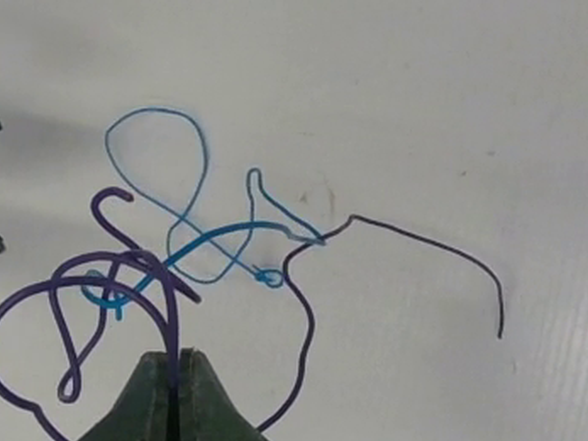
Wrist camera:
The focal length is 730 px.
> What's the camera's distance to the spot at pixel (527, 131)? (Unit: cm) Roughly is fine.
40cm
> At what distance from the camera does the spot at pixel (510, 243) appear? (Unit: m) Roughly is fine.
0.39m
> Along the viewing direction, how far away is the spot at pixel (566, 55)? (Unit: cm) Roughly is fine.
39cm
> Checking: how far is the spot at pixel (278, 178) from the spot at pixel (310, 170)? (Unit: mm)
19mm
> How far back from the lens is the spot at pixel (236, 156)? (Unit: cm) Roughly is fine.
44cm
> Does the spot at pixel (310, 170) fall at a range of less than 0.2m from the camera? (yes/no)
no
